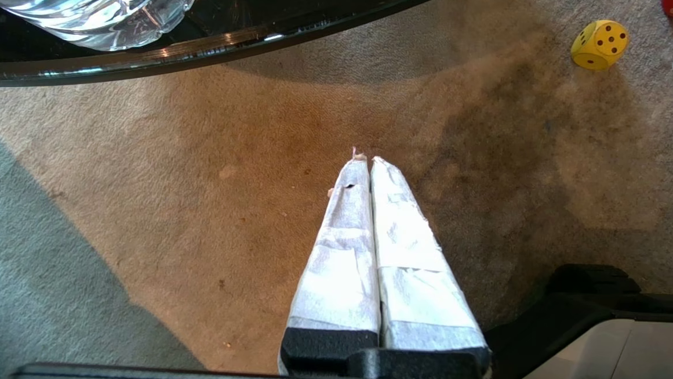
does the surface at (x=135, y=294) exceed 100 centimetres in distance from the camera
Reply YES or NO. Answer: NO
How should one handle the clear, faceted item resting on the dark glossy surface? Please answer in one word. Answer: Carefully
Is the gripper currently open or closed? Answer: The gripper is closed.
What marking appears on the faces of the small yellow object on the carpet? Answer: Dark round dots
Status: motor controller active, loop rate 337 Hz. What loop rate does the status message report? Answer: The reported loop rate is 337 Hz.
